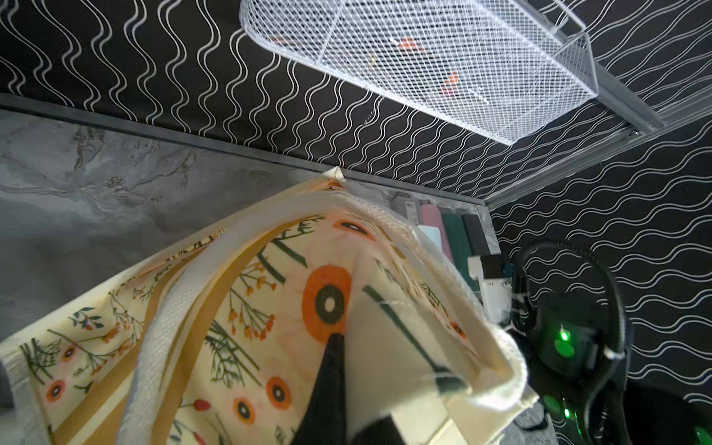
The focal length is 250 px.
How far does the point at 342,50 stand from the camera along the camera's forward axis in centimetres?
22.2

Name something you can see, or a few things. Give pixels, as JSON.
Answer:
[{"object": "flowered cloth", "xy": [270, 307]}]

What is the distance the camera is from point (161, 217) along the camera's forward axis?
0.392 metres

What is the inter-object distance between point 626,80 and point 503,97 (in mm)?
402

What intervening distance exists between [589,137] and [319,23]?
748 mm

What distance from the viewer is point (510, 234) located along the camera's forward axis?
824 millimetres

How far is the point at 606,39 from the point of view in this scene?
0.396 m

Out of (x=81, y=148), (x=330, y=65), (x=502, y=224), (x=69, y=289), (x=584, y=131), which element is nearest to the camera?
(x=330, y=65)

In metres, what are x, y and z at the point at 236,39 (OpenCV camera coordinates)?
(-0.160, -0.224, 0.346)

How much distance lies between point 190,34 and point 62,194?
0.275 metres

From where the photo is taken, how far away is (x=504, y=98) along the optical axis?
294 mm

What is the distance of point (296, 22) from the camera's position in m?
0.201

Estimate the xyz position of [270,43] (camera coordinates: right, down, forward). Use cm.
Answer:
(-6.9, -13.4, 21.2)

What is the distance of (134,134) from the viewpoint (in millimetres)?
417

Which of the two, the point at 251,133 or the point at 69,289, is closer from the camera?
the point at 69,289

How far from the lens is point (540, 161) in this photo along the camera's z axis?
27.46 inches

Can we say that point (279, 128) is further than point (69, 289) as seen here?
Yes

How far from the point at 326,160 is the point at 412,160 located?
0.220 m
